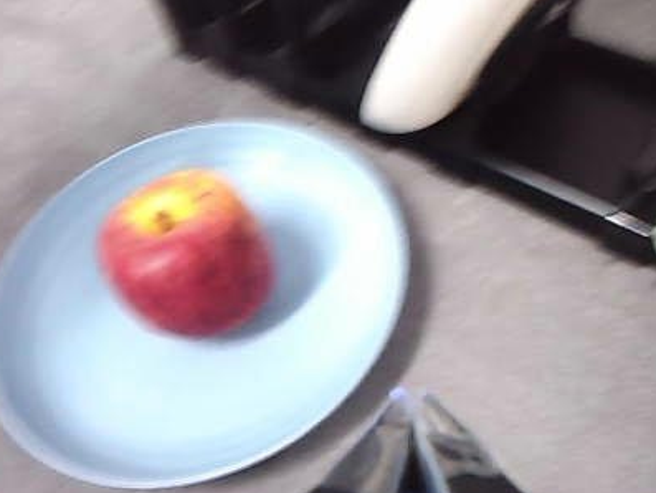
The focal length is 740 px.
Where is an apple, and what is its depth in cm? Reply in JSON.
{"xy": [185, 255], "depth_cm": 30.7}
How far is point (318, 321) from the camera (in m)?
0.358
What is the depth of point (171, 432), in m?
0.332
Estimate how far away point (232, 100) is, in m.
0.454
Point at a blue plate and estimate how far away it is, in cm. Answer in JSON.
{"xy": [114, 401], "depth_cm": 34.3}
